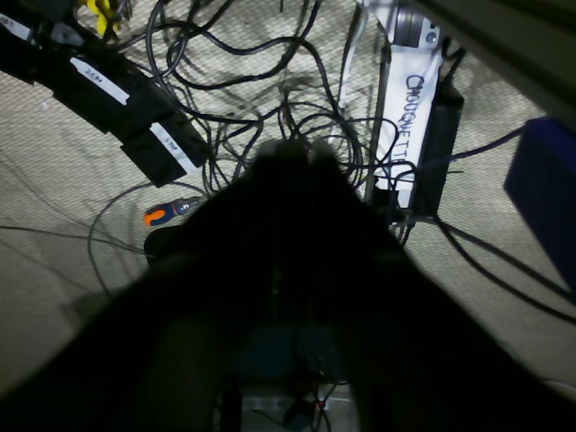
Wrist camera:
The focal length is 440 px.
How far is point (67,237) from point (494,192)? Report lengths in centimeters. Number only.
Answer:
77.6
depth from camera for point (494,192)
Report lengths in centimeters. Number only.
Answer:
78.3
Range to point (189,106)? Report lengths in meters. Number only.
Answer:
0.672
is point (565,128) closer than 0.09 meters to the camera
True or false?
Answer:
False
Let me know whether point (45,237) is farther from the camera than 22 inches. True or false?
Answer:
True
